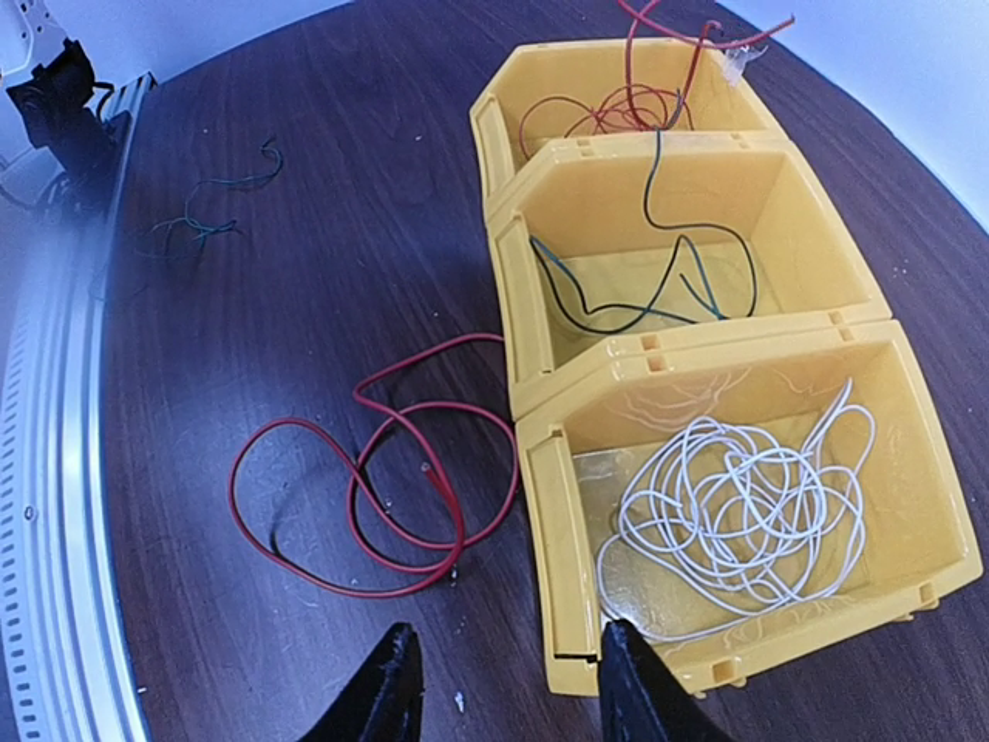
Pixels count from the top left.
How far apart sideways are the gripper tips and the white coil, and in what direction?
5.2 in to the right.
What distance is the white coil from the camera at?
About 8.6 in.
